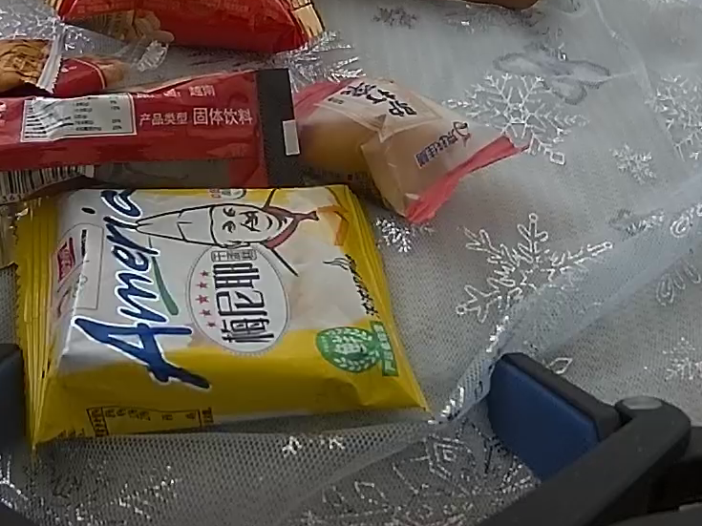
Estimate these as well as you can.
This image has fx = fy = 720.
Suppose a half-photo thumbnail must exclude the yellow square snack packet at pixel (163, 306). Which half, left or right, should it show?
right

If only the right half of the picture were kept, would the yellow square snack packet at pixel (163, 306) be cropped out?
yes

